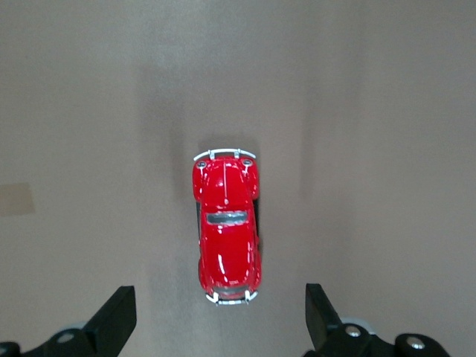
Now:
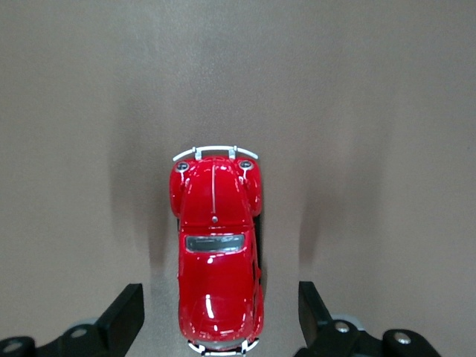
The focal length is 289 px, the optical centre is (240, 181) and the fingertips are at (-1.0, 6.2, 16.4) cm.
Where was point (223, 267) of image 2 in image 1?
[232, 235]
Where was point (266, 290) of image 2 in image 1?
[262, 256]
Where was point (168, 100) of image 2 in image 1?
[188, 115]
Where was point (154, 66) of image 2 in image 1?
[177, 90]
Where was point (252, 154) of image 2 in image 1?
[251, 154]
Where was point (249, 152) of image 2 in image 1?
[249, 153]
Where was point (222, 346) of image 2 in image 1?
[230, 294]
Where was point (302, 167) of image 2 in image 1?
[288, 163]
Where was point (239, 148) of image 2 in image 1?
[241, 150]
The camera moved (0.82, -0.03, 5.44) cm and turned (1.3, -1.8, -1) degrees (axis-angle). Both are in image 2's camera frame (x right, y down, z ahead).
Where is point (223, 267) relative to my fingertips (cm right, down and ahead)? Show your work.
Match in image 1: (232, 235)
Lens distortion: small
Corrected for the turn = (232, 235) rotated by (-1.3, 1.8, 1) degrees = (240, 242)
Parallax in y = 242 − 267 = -25 px
Pixels from centre = 242 − 181 = 61 px
Depth = (focal length × move down − pixels from centre × move ahead) ÷ parallax = (289 × (-0.03) − 61 × 5.44) ÷ (-25) = (-8.67 − 331.84) ÷ (-25) = -340.51 ÷ (-25) = 13.6 cm
Right of the camera = (x − centre x) × depth ÷ focal length = (223 − 240) × 13.6 ÷ 289 = -0.8 cm
Down from the camera = (y − centre y) × depth ÷ focal length = (267 − 181) × 13.6 ÷ 289 = 4.0 cm
Offset = (right, down, depth) − fingertips = (-0.8, 4.0, 13.6) − (-1.0, 6.2, 16.4) = (0.2, -2.2, -2.8) cm
Between the fingers? no
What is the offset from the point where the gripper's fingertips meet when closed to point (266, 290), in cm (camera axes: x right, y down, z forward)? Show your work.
Match in image 1: (262, 256)
Lens distortion: small
Corrected for the turn = (262, 256) rotated by (-1.3, 1.8, 1) degrees = (270, 264)
Parallax in y = 264 − 290 = -26 px
Pixels from centre = 264 − 181 = 83 px
Depth = (focal length × move down − pixels from centre × move ahead) ÷ parallax = (289 × (-0.03) − 83 × 5.44) ÷ (-26) = (-8.67 − 451.52) ÷ (-26) = -460.19 ÷ (-26) = 17.7 cm
Right of the camera = (x − centre x) × depth ÷ focal length = (266 − 240) × 17.7 ÷ 289 = 1.6 cm
Down from the camera = (y − centre y) × depth ÷ focal length = (290 − 181) × 17.7 ÷ 289 = 6.7 cm
Offset = (right, down, depth) − fingertips = (1.6, 6.7, 17.7) − (-1.0, 6.2, 16.4) = (2.6, 0.5, 1.3) cm
Between the fingers? maybe
